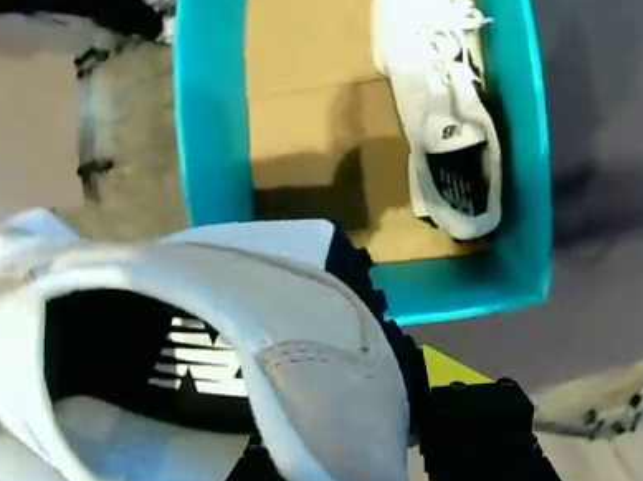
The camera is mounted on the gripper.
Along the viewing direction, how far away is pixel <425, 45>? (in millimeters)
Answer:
262 millimeters
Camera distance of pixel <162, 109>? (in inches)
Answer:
49.5 inches
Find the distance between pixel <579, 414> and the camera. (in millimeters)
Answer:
1201 millimeters
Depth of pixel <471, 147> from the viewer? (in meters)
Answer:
0.309 meters
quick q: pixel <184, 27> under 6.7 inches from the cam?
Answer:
No
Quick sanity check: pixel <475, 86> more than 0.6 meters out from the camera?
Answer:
No
